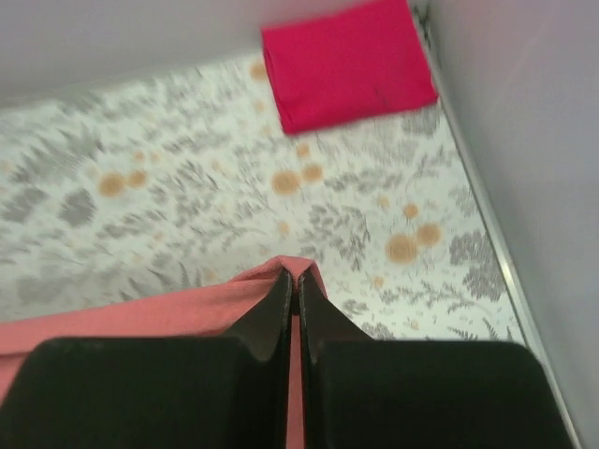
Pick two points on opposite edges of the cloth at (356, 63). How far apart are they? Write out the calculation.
Physical span ≈ 22.2 cm
Endpoints: (272, 85), (421, 48)
Span in the image = √((421 - 272)² + (85 - 48)²) = 154 px
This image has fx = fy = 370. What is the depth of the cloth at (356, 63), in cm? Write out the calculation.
Distance from the camera = focal length · physical span / span in the image = 370 · 22.2 / 154 = 53.3 cm
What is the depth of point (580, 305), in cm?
36.7
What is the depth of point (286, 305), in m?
0.102
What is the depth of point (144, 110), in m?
0.579
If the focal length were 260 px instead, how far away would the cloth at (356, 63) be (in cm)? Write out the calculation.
Distance from the camera = focal length · physical span / span in the image = 260 · 22.2 / 154 = 37.5 cm
